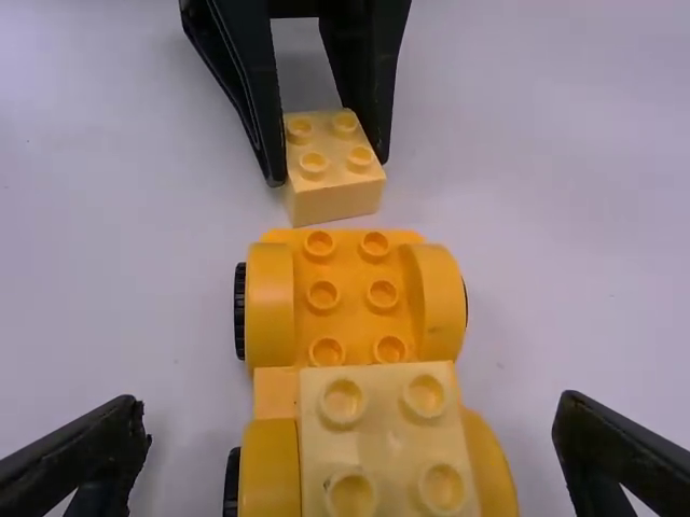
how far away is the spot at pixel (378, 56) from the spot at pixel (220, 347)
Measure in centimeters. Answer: I'd say 10.4 cm.
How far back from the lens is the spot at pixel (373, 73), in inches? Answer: About 5.4 in.
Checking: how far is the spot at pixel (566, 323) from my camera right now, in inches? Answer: About 5.7 in.
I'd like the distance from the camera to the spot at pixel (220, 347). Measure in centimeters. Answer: The spot at pixel (220, 347) sits about 12.5 cm away.
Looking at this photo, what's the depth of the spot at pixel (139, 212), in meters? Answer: Looks like 0.145 m.
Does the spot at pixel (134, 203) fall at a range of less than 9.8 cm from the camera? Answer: No.
